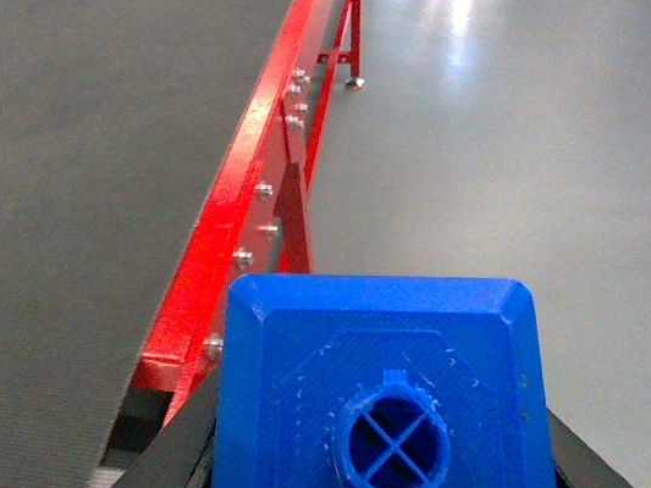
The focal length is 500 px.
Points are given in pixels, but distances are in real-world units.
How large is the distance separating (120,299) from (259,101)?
0.938 ft

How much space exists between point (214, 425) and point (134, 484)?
1.2 centimetres

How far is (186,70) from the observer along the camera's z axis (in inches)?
23.30

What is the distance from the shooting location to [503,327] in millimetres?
66

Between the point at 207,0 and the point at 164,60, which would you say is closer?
the point at 164,60

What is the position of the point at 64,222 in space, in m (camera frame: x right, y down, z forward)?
(-0.217, -0.018, 0.405)

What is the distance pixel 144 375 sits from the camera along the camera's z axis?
1.010 ft

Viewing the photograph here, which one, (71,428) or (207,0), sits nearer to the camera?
(71,428)

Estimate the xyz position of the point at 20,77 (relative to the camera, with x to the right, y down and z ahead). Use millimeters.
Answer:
(-371, -203, 592)

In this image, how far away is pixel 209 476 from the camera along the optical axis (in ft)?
0.211

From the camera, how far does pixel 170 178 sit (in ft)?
1.455

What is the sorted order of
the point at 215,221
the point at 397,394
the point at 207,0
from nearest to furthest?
the point at 397,394 < the point at 215,221 < the point at 207,0

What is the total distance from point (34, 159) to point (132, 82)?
6.30 inches

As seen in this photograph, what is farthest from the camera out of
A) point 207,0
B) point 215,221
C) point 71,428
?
point 207,0

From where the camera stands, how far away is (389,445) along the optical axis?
63 mm

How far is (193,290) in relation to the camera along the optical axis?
350 millimetres

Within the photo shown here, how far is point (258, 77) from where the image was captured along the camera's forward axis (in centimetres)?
57.4

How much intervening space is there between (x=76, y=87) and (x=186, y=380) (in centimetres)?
43.7

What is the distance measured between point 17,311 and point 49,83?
0.357 meters

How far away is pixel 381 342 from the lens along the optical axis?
66 millimetres

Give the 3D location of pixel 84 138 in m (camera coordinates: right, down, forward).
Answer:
(-0.244, -0.107, 0.495)

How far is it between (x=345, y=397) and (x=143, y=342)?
286 mm

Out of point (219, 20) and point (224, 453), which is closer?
point (224, 453)
